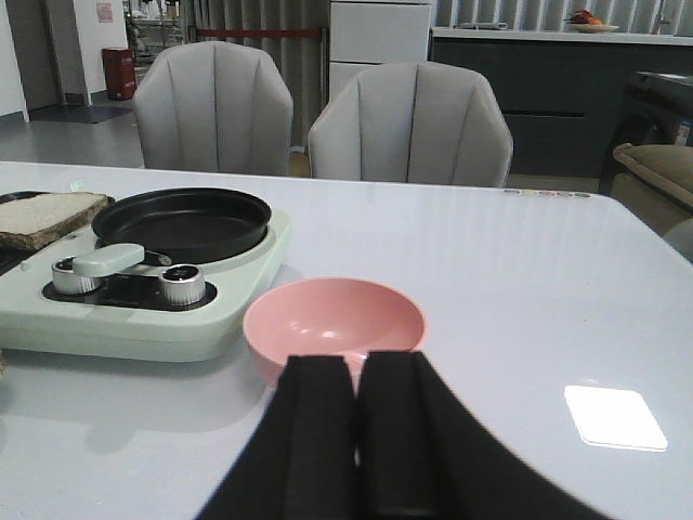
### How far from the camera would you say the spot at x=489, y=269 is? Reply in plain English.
It's roughly 0.611 m from the lens.

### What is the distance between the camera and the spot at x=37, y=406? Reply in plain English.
It's 0.380 m away.

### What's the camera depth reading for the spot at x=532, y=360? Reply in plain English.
Somewhere near 0.451 m.

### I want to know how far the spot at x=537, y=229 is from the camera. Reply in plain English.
Roughly 0.728 m from the viewpoint.

